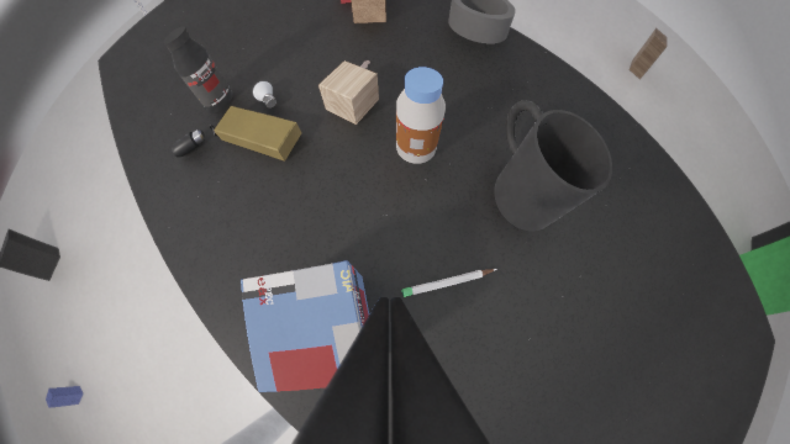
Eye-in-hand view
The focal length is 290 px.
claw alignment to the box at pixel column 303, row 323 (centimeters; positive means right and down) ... -5, 4
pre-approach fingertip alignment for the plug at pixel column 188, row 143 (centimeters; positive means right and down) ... -25, -9
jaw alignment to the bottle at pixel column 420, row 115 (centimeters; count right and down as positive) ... 2, -9
